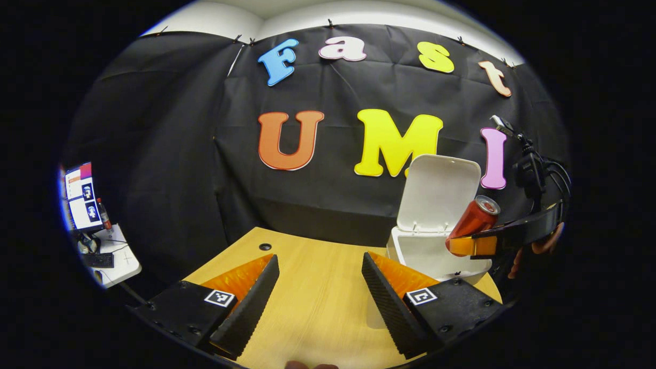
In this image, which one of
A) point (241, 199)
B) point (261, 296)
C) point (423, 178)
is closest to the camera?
point (261, 296)

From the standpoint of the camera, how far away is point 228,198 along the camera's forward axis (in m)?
0.706

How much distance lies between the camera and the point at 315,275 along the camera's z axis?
0.450m

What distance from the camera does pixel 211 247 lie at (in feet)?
2.137

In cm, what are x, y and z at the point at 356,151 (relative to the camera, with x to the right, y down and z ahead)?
(10.4, -13.8, 61.2)

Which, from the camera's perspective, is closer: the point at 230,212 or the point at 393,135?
the point at 393,135

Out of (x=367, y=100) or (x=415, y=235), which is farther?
(x=367, y=100)

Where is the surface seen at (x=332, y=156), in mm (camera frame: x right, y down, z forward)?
(17, -120, 629)

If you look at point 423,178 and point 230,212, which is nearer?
point 423,178

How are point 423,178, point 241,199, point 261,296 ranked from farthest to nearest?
point 241,199, point 423,178, point 261,296

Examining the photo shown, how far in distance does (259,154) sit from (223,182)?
9.44 inches

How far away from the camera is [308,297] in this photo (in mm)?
357

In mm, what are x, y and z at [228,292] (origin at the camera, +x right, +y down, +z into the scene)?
(-60, 74, 70)

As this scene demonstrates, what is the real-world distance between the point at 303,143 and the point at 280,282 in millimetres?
551

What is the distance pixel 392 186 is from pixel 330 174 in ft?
0.777

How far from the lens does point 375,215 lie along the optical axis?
635mm

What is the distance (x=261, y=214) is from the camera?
71.7 centimetres

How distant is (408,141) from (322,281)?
2.003ft

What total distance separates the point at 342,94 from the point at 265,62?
0.450 metres

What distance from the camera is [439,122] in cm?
53.0

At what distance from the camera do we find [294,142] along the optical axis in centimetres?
64.3

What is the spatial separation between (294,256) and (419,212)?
1.423ft

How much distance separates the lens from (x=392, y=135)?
0.578 meters
